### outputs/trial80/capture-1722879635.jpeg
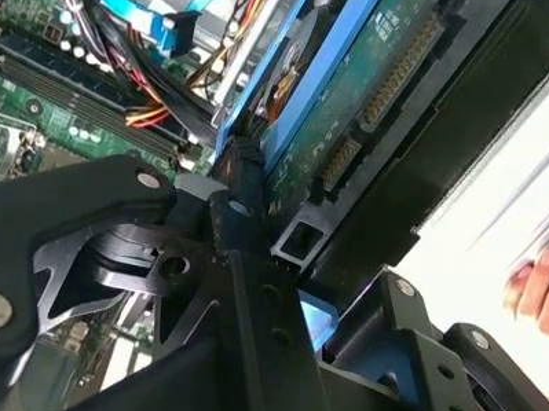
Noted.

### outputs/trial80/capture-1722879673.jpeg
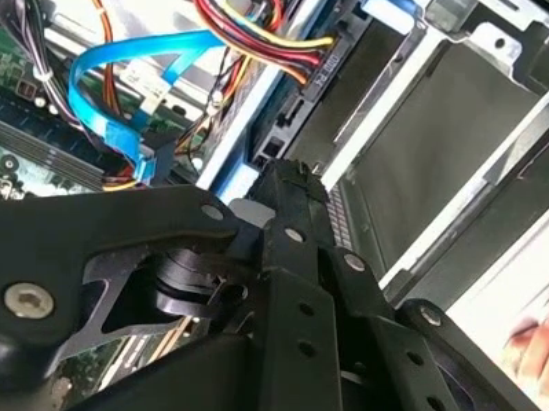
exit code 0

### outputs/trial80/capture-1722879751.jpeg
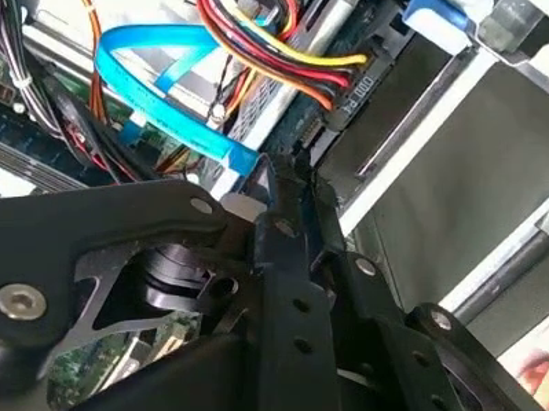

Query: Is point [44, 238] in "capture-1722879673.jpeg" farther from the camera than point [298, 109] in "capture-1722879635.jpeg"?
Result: no
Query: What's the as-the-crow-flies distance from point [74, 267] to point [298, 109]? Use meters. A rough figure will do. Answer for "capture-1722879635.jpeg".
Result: 0.07
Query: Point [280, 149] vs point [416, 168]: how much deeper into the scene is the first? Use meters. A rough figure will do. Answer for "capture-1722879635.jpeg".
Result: 0.03
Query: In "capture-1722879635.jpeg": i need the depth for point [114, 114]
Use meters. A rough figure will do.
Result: 0.37
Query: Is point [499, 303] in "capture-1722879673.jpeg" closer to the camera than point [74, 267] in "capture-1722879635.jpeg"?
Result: no
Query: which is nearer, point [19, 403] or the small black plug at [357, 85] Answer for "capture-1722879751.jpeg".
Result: point [19, 403]
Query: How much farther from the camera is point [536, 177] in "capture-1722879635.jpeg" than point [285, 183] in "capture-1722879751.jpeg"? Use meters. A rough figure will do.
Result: 0.29
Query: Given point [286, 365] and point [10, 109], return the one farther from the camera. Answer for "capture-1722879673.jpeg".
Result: point [10, 109]
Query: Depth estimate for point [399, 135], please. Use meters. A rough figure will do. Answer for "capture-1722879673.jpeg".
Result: 0.32
